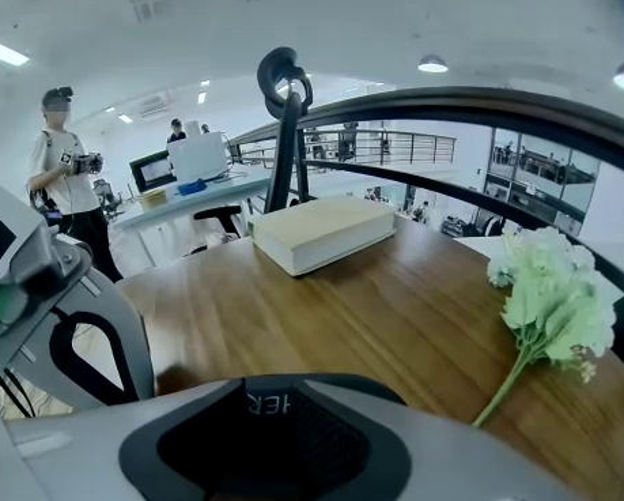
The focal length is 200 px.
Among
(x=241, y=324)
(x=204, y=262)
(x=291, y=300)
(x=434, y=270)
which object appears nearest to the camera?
(x=241, y=324)

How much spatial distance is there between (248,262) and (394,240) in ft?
0.82

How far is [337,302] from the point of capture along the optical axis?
23.0cm

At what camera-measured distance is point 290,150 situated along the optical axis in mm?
431

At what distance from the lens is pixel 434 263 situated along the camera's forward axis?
29.1 centimetres

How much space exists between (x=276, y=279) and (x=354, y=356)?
144 millimetres

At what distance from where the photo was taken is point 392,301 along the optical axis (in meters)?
0.23

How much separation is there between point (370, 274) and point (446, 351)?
0.13 m

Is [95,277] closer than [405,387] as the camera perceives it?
Yes

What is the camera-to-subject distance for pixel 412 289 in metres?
0.24

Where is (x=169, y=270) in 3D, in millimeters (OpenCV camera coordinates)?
(-250, 29, 306)

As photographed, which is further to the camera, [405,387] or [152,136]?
[152,136]

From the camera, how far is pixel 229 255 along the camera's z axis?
33.7 centimetres

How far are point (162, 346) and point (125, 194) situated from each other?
5136 millimetres

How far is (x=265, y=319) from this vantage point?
0.21m

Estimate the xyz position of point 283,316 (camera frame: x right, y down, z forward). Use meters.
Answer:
(-0.030, 0.071, 0.212)

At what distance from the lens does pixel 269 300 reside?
236 mm

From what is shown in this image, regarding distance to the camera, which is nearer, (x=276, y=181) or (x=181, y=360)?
(x=181, y=360)

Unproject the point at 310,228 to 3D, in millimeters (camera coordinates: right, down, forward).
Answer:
(-2, -32, 295)

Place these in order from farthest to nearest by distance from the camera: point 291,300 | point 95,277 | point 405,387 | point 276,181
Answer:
1. point 276,181
2. point 291,300
3. point 405,387
4. point 95,277

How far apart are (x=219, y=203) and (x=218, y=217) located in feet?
0.35

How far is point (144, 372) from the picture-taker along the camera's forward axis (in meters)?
0.09
